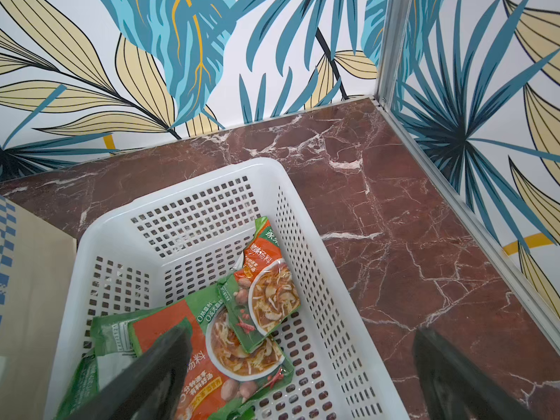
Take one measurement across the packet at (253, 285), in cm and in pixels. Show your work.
True size ≈ 9.5 cm
Edge pixels: (222, 298), (290, 271)
Size in the image = √((290 − 222)² + (298 − 271)²) = 73 px
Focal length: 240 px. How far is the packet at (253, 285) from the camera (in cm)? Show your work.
Distance from the camera = focal length × true size ÷ size in the image = 240 × 9.5 ÷ 73 = 31.2 cm
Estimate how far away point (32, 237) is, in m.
0.337
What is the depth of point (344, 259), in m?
0.361
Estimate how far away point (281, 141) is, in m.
0.532
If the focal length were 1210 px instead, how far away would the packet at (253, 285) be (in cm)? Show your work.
Distance from the camera = focal length × true size ÷ size in the image = 1210 × 9.5 ÷ 73 = 157.5 cm
